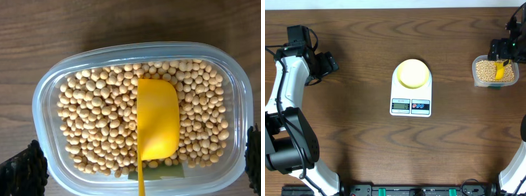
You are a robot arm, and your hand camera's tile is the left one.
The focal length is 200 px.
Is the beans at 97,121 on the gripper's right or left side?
left

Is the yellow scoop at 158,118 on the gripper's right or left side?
right

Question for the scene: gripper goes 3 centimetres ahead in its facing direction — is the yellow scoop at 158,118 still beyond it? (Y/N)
Y

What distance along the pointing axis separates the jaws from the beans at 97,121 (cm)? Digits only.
6.4

